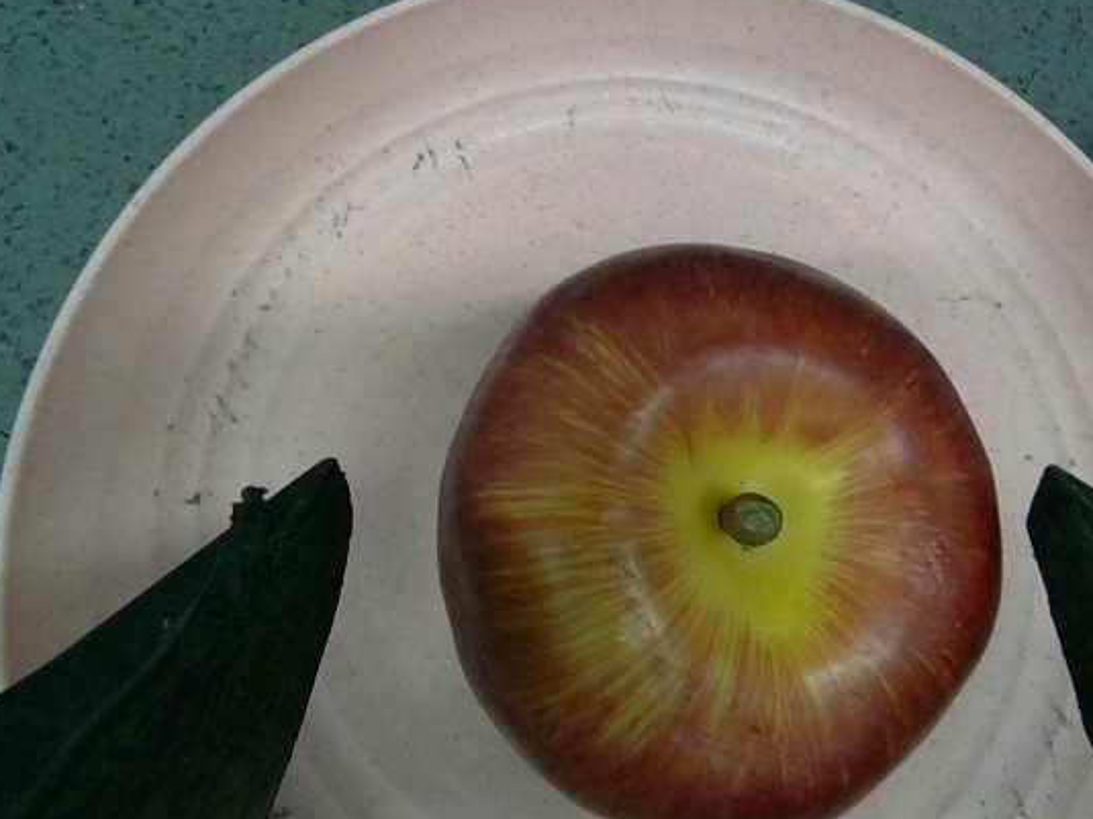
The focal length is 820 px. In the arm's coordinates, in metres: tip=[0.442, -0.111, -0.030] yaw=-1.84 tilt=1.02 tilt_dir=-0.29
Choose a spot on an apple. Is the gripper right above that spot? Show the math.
Apple: at (720, 532)
Going straight down, the gripper lands at: (689, 492)
Offset right in the image ≈ 0.002 m
Offset up in the image ≈ -0.008 m
Image right, in the arm's axes = (cos(yaw), sin(yaw)) = (cos(-1.84), sin(-1.84)) = (-0.266, -0.964)
Image up, in the arm's axes = (-sin(yaw), cos(yaw)) = (0.964, -0.266)
Move = offset right * image right + offset up * image up = 0.002 * (-0.266, -0.964) + (-0.008) * (0.964, -0.266) = (-0.008, 0.000) m
Goal = tip + move = (0.442, -0.111) + (-0.008, 0.000) = (0.434, -0.111) m
Distance to move = sqrt((-0.008)^2 + 0.000^2) = 0.008 m
Lined up (within 0.02 m)? 0.008 < 0.02, so yes
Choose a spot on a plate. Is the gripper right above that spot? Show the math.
Plate: at (303, 297)
Going straight down, the gripper lands at: (689, 492)
Offset right in the image ≈ -0.070 m
Offset up in the image ≈ 0.054 m
Image right, in the arm's axes = (cos(yaw), sin(yaw)) = (cos(-1.84), sin(-1.84)) = (-0.266, -0.964)
Image up, in the arm's axes = (-sin(yaw), cos(yaw)) = (0.964, -0.266)
Move = offset right * image right + offset up * image up = -0.070 * (-0.266, -0.964) + 0.054 * (0.964, -0.266) = (0.071, 0.053) m
Goal = tip + move = (0.442, -0.111) + (0.071, 0.053) = (0.513, -0.058) m
Distance to move = sqrt(0.071^2 + 0.053^2) = 0.089 m
Lined up (within 0.02 m)? 0.089 >= 0.02, so no
